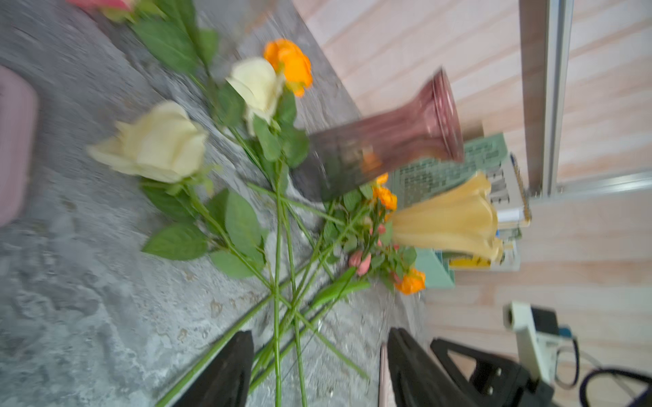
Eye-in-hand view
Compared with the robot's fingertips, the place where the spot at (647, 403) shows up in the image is lower.
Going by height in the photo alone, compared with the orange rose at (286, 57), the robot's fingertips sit lower.
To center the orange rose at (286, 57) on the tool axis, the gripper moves 45 mm left and 119 mm up.
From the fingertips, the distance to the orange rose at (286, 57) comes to 322 mm.
